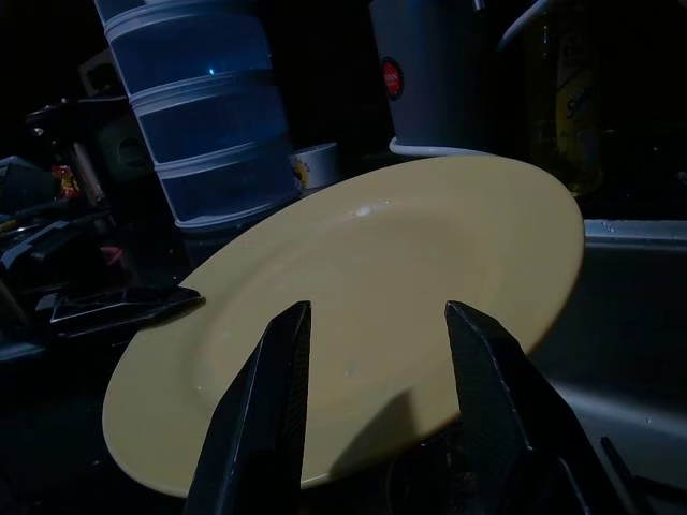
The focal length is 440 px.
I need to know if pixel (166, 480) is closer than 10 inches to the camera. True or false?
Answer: True.
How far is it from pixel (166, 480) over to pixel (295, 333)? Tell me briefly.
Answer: Approximately 3.2 inches.
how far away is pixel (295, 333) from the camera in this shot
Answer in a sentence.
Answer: Its depth is about 3.6 inches.
